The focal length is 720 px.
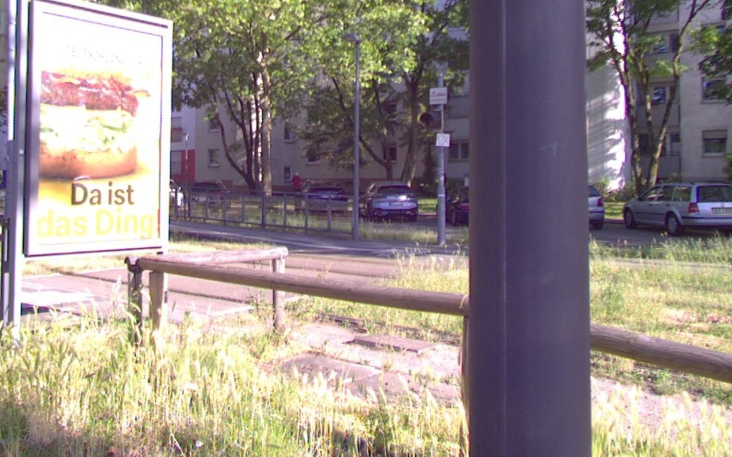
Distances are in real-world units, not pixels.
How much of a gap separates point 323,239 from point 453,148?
32046 millimetres

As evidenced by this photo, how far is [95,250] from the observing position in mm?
5526

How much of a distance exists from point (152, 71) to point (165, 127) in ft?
1.57

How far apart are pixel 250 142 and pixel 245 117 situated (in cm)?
197

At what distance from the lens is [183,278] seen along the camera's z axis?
1011 centimetres

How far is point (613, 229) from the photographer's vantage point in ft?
78.2

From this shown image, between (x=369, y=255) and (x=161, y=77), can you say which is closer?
(x=161, y=77)

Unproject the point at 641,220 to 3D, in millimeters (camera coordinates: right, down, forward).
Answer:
(8143, -295, 23236)

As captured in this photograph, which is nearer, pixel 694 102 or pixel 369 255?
pixel 369 255

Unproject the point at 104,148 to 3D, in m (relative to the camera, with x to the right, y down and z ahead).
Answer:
(-2.09, -0.61, 5.53)

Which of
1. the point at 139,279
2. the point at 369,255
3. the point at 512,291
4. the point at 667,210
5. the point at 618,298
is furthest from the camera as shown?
the point at 667,210

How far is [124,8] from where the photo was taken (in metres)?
5.64

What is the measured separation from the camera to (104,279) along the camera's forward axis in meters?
9.80

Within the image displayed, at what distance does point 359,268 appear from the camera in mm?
12021

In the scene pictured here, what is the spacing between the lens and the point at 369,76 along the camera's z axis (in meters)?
31.7

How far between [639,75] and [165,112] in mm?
33029

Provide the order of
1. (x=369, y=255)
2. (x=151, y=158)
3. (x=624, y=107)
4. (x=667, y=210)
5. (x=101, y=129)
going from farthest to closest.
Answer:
1. (x=624, y=107)
2. (x=667, y=210)
3. (x=369, y=255)
4. (x=151, y=158)
5. (x=101, y=129)

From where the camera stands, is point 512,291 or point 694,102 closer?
point 512,291

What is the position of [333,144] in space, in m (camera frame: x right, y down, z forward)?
(-2.14, -5.27, 46.42)

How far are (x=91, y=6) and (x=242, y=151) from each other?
150 feet

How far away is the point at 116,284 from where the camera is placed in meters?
9.39

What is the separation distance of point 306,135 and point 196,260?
41112mm

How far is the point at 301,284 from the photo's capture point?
386 inches
